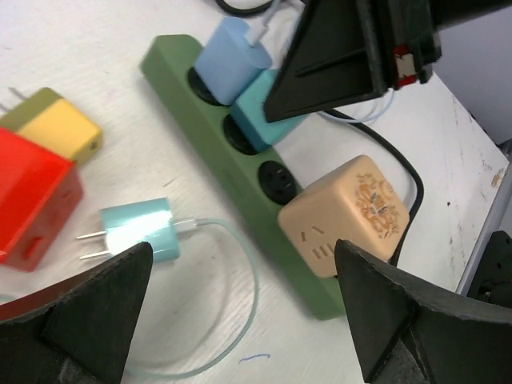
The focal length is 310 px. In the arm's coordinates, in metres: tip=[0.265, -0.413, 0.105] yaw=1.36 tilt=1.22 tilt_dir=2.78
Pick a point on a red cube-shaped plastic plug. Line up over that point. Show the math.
Red cube-shaped plastic plug: pixel (42, 191)
Spot straight below the gripper: (201, 268)
Offset right in the image ~ -0.095 m
Offset up in the image ~ 0.027 m
Image right, in the arm's axes = (cos(yaw), sin(yaw)) = (cos(1.36), sin(1.36)) = (0.209, 0.978)
Image up, in the arm's axes = (-sin(yaw), cos(yaw)) = (-0.978, 0.209)
Move = offset right * image right + offset up * image up = -0.095 * (0.209, 0.978) + 0.027 * (-0.978, 0.209) = (-0.046, -0.087) m
New position = tip + move = (0.265, -0.413) + (-0.046, -0.087) = (0.219, -0.500) m
Distance to move = sqrt((-0.046)**2 + (-0.087)**2) = 0.098 m
Already lined up (within 0.02 m)? 0.098 >= 0.02, so no
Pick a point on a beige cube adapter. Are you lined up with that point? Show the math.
Beige cube adapter: pixel (353, 206)
Spot straight below the gripper: (201, 268)
Offset right in the image ~ 0.063 m
Offset up in the image ~ 0.027 m
Image right, in the arm's axes = (cos(yaw), sin(yaw)) = (cos(1.36), sin(1.36)) = (0.209, 0.978)
Image up, in the arm's axes = (-sin(yaw), cos(yaw)) = (-0.978, 0.209)
Move = offset right * image right + offset up * image up = 0.063 * (0.209, 0.978) + 0.027 * (-0.978, 0.209) = (-0.013, 0.067) m
New position = tip + move = (0.265, -0.413) + (-0.013, 0.067) = (0.252, -0.346) m
Distance to move = sqrt((-0.013)**2 + 0.067**2) = 0.068 m
Lined up (within 0.02 m)? 0.068 >= 0.02, so no
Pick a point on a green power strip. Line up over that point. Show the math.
Green power strip: pixel (170, 59)
Spot straight below the gripper: (201, 268)
Offset right in the image ~ -0.042 m
Offset up in the image ~ 0.138 m
Image right, in the arm's axes = (cos(yaw), sin(yaw)) = (cos(1.36), sin(1.36)) = (0.209, 0.978)
Image up, in the arm's axes = (-sin(yaw), cos(yaw)) = (-0.978, 0.209)
Move = offset right * image right + offset up * image up = -0.042 * (0.209, 0.978) + 0.138 * (-0.978, 0.209) = (-0.144, -0.012) m
New position = tip + move = (0.265, -0.413) + (-0.144, -0.012) = (0.121, -0.425) m
Distance to move = sqrt((-0.144)**2 + (-0.012)**2) = 0.144 m
Already lined up (within 0.02 m)? 0.144 >= 0.02, so no
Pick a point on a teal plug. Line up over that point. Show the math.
Teal plug: pixel (130, 224)
Spot straight below the gripper: (201, 268)
Offset right in the image ~ -0.053 m
Offset up in the image ~ 0.021 m
Image right, in the arm's axes = (cos(yaw), sin(yaw)) = (cos(1.36), sin(1.36)) = (0.209, 0.978)
Image up, in the arm's axes = (-sin(yaw), cos(yaw)) = (-0.978, 0.209)
Move = offset right * image right + offset up * image up = -0.053 * (0.209, 0.978) + 0.021 * (-0.978, 0.209) = (-0.032, -0.047) m
New position = tip + move = (0.265, -0.413) + (-0.032, -0.047) = (0.233, -0.460) m
Distance to move = sqrt((-0.032)**2 + (-0.047)**2) = 0.057 m
Already lined up (within 0.02 m)? 0.057 >= 0.02, so no
